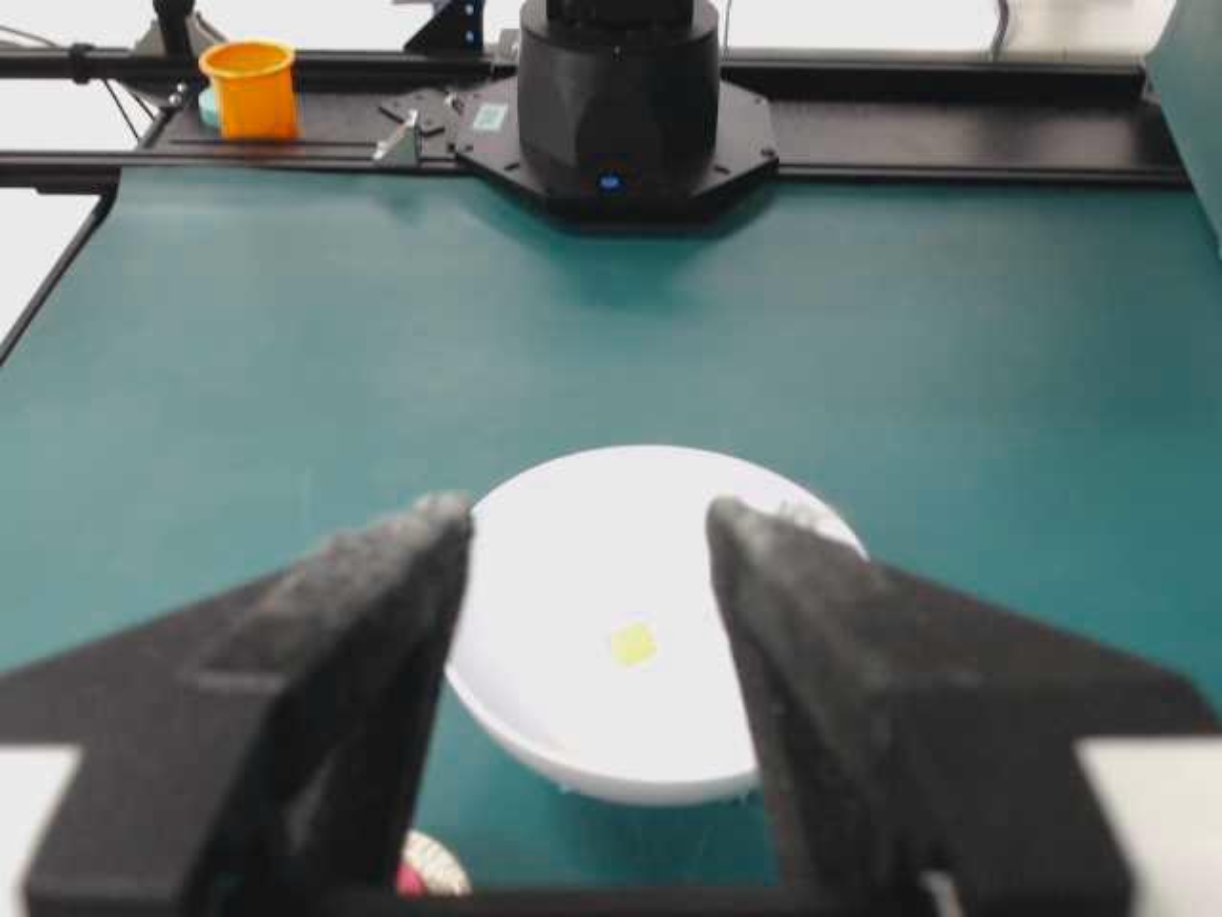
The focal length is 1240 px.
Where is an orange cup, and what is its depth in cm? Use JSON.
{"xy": [251, 86], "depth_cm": 82.4}
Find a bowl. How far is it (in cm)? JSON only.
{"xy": [573, 574], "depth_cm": 47.6}
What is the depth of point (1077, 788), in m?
0.078
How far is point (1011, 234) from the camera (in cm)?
76.4
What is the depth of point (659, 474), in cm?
47.8
